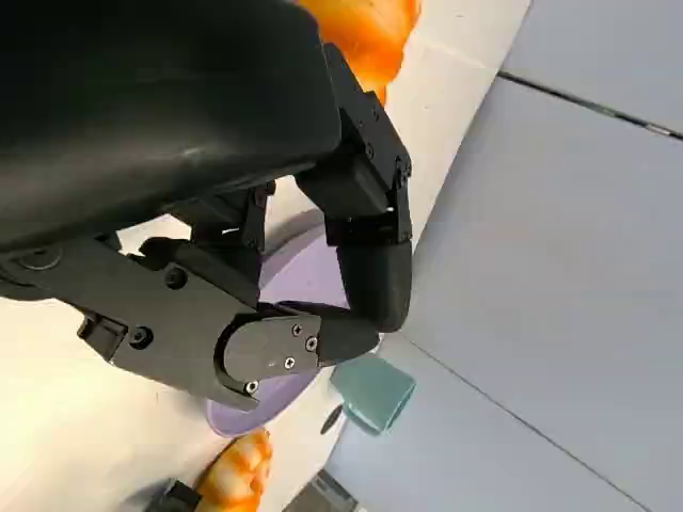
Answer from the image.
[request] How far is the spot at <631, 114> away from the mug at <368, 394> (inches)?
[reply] 16.7 inches.
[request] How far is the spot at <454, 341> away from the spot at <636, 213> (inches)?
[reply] 10.8 inches.
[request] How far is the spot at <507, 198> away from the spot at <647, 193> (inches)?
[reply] 5.8 inches.
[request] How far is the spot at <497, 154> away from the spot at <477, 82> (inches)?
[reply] 3.7 inches.
